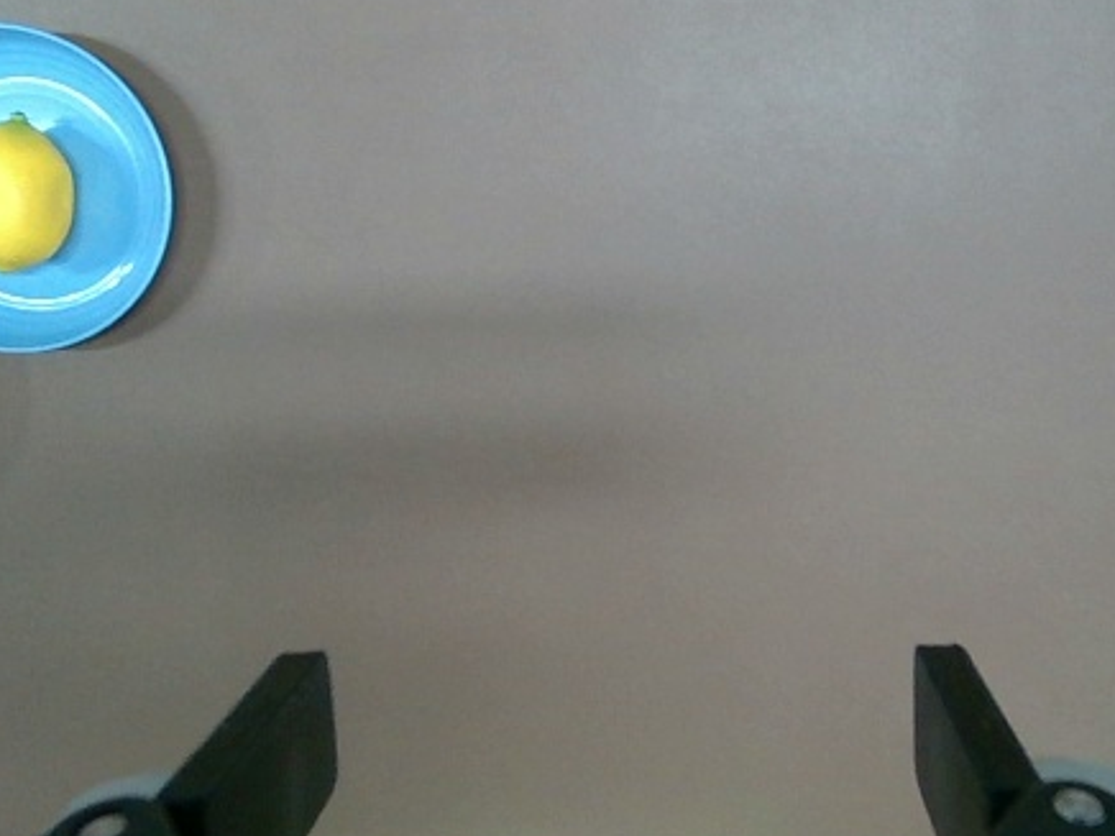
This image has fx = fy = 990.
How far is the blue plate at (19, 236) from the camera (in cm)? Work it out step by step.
Real span ≈ 19.7 cm
Edge pixels: (19, 26), (19, 351)
Apparent span = 351 - 26 = 325 px
Depth = focal length * real span / apparent span = 990 * 19.7 / 325 = 60.0 cm
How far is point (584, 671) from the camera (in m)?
0.665
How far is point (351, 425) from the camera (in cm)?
63.9
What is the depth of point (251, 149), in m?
0.614
